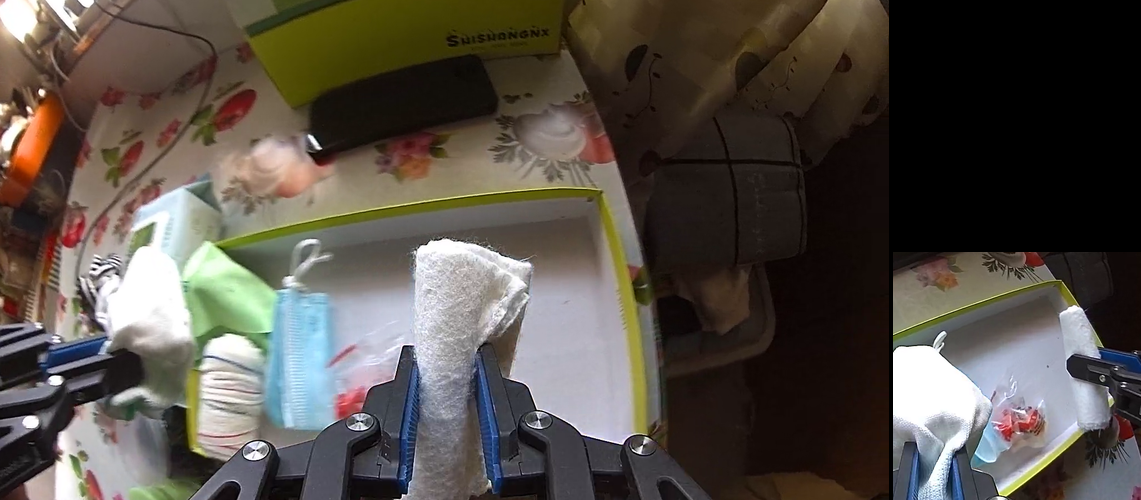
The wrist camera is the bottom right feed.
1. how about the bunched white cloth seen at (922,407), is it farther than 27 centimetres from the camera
No.
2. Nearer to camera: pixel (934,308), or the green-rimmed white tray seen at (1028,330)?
Pixel (934,308).
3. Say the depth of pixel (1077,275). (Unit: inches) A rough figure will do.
26 inches.
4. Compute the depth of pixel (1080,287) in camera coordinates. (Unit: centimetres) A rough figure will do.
68 centimetres.
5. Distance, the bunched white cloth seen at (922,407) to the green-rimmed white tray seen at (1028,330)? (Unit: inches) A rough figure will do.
8 inches.
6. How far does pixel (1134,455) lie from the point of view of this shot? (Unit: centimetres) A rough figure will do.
35 centimetres.
